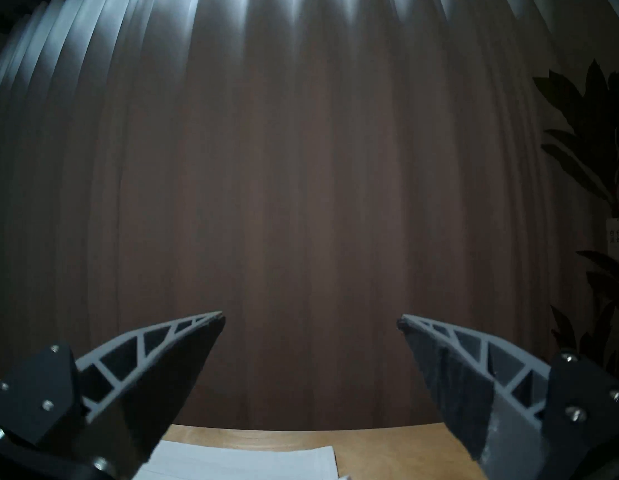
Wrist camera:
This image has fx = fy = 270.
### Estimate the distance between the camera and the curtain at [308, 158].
35.1 in

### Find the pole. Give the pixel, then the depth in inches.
No pole in view, so I can't say.

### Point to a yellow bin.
There isn't a yellow bin in this view.

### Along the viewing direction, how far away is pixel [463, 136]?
34.1 in

